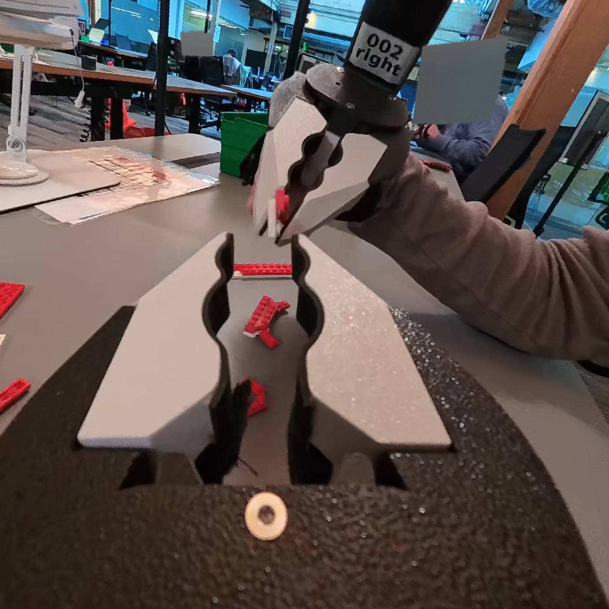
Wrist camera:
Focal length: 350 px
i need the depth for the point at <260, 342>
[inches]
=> 10.7 inches.
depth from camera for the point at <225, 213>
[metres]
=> 0.465 metres.
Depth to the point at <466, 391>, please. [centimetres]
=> 7.9 centimetres.
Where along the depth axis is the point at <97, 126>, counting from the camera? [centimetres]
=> 196.4 centimetres.
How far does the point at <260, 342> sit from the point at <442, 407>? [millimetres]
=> 208 millimetres.
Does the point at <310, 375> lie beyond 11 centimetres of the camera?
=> No.
